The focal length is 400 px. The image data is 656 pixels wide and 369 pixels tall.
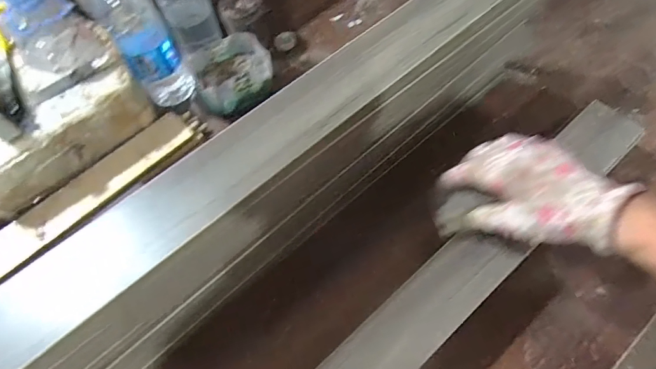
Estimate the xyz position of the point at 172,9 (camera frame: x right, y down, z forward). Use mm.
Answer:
(-207, -233, 537)

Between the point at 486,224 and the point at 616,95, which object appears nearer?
the point at 486,224

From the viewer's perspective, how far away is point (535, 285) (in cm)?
43.1

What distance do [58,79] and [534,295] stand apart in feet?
1.940

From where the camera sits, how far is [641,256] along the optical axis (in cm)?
28.3

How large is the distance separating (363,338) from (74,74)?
17.64 inches

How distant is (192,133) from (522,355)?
1.514ft

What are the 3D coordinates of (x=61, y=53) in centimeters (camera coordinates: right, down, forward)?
(-32.6, -16.0, 49.5)

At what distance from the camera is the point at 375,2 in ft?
2.190

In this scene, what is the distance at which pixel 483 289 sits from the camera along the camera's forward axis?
387mm

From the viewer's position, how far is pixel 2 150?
450 mm

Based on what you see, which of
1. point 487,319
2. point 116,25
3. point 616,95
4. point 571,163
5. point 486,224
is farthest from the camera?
point 616,95

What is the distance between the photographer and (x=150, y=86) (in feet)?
1.921

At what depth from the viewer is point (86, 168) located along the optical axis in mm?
504

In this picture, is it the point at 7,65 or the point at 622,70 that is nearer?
the point at 7,65

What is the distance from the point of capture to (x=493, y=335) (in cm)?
42.3

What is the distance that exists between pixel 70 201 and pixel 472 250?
0.471m

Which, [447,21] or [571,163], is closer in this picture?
[571,163]

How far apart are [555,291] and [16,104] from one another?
637 mm

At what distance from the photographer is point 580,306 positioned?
0.425m

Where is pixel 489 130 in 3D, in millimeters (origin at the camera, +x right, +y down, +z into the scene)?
(229, -77, 571)

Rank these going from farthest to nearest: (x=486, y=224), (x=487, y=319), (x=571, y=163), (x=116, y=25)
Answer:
(x=116, y=25) → (x=487, y=319) → (x=486, y=224) → (x=571, y=163)

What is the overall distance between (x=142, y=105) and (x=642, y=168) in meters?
0.638
